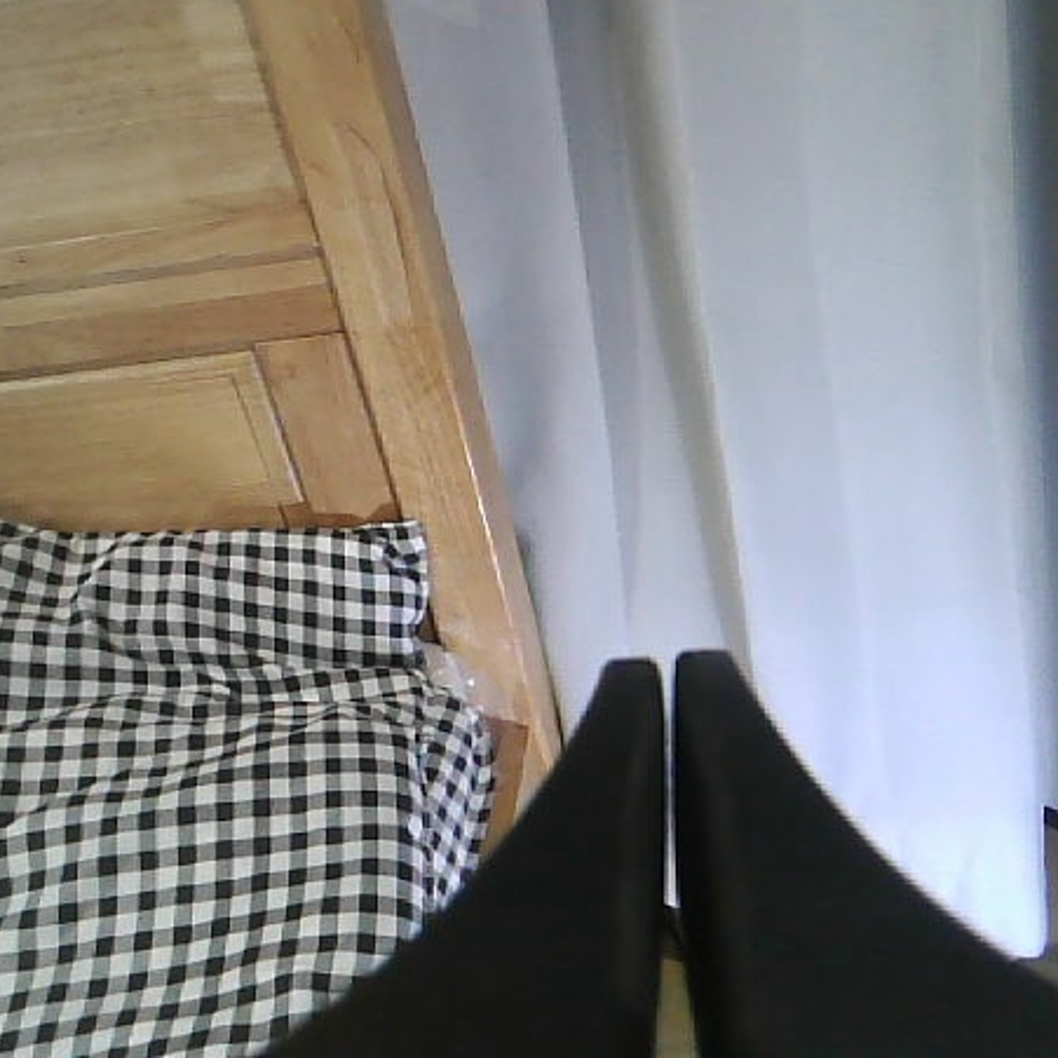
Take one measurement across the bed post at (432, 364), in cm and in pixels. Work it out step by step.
True size ≈ 7.7 cm
Opposite edges: (363, 382), (470, 355)
Apparent size = sqrt((470 - 363)^2 + (382 - 355)^2) = 110 px
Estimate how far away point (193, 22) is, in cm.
68.4
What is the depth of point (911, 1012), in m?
0.061
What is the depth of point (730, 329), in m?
0.825
